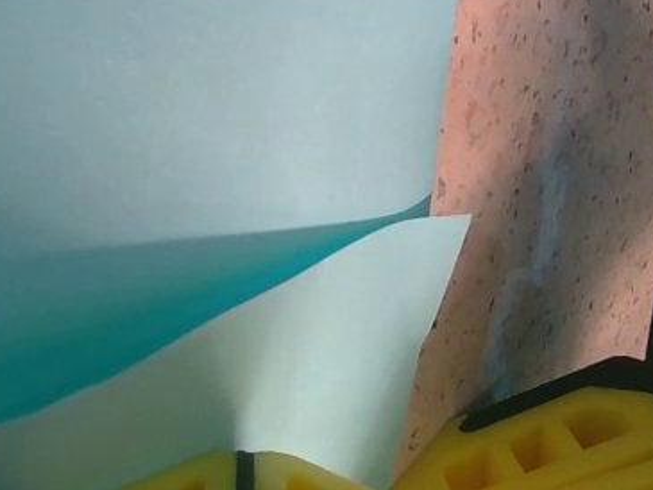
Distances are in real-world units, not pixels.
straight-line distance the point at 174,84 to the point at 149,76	0.3 cm.
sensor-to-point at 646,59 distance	18.0 cm.
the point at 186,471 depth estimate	8.2 cm.
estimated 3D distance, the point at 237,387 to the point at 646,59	14.3 cm.
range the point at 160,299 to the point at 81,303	1.0 cm.
